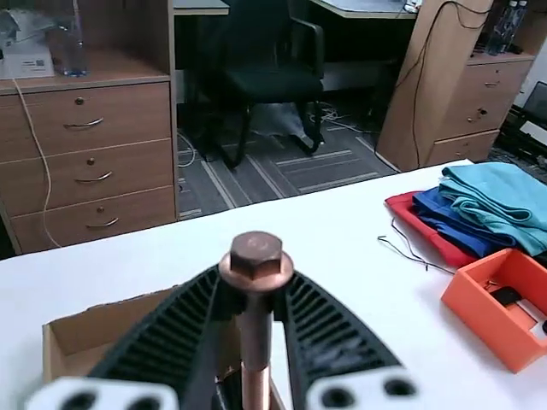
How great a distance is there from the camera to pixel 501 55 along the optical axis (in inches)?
65.42

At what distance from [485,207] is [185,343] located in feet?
1.58

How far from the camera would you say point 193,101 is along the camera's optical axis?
76.90 inches

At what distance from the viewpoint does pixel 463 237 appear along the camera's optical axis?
1.564 ft

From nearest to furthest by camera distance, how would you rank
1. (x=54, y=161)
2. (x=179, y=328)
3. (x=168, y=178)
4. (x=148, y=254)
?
(x=179, y=328) < (x=148, y=254) < (x=54, y=161) < (x=168, y=178)

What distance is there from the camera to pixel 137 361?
0.09 metres

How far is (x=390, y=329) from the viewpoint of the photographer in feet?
1.33

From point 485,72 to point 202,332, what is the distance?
1851 millimetres

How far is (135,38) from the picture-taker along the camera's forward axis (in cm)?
121.3

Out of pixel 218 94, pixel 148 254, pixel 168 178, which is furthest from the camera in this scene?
pixel 218 94

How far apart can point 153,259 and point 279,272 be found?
35.7 centimetres

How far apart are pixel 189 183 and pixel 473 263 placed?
132.4 cm

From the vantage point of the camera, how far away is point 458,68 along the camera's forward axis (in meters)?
1.53

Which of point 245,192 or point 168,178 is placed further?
point 245,192

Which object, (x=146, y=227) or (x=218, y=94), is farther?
(x=218, y=94)

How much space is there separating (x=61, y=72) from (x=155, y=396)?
3.711 feet

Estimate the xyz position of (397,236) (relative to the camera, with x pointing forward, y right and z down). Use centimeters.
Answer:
(51.8, 16.5, 4.2)

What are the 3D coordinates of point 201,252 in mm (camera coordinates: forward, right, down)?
(459, -86, 57)

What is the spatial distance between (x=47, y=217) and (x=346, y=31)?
180.6cm

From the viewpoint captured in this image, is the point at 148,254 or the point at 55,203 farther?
the point at 55,203

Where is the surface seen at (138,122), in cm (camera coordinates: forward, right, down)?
(111.4, -39.1, -23.7)

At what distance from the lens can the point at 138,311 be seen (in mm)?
351

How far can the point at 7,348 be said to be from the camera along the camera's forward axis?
0.34 meters
